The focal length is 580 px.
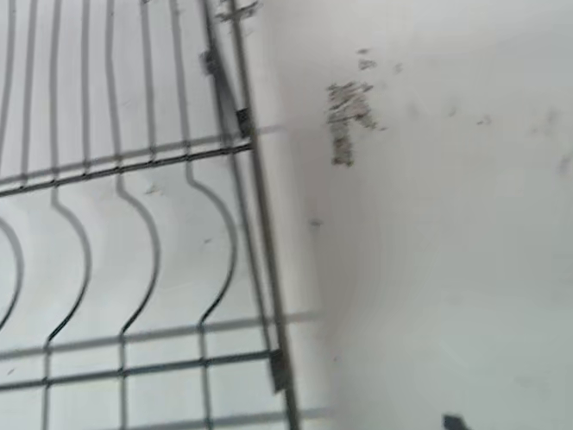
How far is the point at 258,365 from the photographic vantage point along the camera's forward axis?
26.5 cm

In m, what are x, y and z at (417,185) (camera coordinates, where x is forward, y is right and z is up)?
(0.294, 0.058, 0.015)

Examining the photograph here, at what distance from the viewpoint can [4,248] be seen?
281 millimetres

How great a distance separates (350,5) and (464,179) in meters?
0.110

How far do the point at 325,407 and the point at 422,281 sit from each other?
0.218ft

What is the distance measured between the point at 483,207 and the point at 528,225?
1.8cm

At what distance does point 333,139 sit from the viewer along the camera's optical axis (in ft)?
0.999

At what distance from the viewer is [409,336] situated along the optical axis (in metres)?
0.272

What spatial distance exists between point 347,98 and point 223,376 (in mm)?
144

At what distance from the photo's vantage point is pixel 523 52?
12.36 inches

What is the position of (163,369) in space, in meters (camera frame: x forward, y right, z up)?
(0.258, -0.055, -0.062)

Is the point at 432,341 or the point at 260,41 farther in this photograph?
the point at 260,41

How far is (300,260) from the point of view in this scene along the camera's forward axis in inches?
11.20

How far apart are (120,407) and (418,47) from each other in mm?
223

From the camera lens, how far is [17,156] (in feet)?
0.983

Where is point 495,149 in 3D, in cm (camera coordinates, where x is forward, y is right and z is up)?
(29.8, 9.4, 3.1)

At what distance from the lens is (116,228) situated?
0.944 ft

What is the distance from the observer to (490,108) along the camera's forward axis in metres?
0.305

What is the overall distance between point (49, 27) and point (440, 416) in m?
0.285
